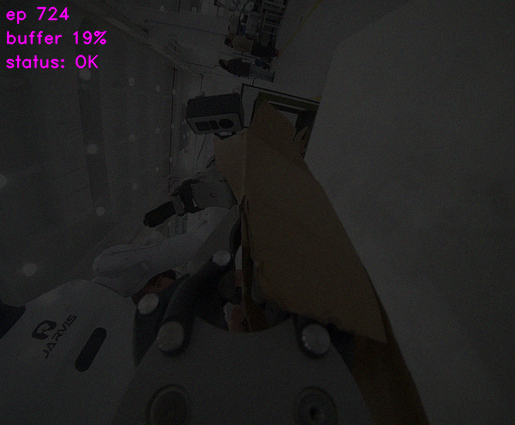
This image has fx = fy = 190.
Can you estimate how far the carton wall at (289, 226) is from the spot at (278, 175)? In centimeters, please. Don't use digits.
four centimetres
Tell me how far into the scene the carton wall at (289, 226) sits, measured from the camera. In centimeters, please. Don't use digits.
eight centimetres
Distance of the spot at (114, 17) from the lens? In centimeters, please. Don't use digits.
three hundred thirty-one centimetres
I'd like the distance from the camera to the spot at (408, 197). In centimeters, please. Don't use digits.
twenty-six centimetres
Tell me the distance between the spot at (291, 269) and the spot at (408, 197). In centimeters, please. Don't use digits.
twenty-eight centimetres
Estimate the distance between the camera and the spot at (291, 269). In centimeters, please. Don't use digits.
seven centimetres
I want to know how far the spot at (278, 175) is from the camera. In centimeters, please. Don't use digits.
twelve centimetres
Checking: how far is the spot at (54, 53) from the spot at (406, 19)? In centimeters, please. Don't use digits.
five hundred two centimetres
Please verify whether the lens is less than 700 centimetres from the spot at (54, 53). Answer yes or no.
yes
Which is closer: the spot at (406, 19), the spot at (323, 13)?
the spot at (406, 19)
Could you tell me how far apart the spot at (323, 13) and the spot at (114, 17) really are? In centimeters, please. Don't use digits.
three hundred ninety centimetres
